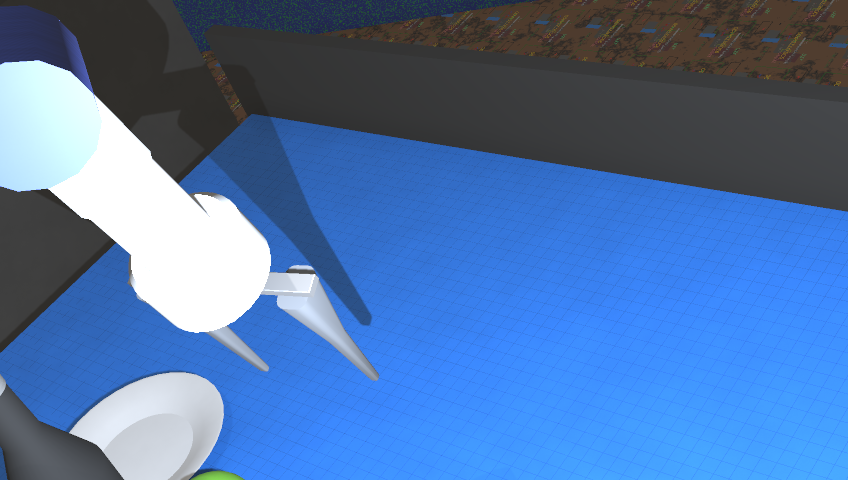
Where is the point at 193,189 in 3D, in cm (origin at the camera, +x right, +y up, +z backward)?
(-28.3, 6.2, -158.7)

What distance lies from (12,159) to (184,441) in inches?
28.50

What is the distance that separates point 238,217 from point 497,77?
689 mm

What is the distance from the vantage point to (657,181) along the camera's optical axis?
1281 mm

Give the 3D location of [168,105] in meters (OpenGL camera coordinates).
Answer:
(-0.330, 0.174, -1.670)

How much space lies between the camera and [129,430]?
1.272 m

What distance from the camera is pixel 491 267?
1271 mm

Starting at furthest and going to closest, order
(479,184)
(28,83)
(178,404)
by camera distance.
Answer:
1. (479,184)
2. (178,404)
3. (28,83)

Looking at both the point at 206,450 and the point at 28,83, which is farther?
the point at 206,450

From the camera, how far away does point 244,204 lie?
152.0 cm

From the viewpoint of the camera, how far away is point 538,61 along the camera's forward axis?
1.287 m

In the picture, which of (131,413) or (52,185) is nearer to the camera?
(52,185)

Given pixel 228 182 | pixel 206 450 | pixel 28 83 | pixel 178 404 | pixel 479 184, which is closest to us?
pixel 28 83

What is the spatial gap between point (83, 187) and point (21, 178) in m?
0.041

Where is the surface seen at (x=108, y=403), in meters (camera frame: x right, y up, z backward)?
(-0.315, -0.163, -1.293)

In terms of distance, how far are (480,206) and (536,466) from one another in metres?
0.370

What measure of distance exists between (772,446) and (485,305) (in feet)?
1.093

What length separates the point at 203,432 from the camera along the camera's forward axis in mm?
1221

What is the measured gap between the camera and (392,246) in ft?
4.445

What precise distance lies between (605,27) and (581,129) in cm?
188.9

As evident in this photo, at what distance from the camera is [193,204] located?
65.3cm

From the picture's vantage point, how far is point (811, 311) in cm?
108.0
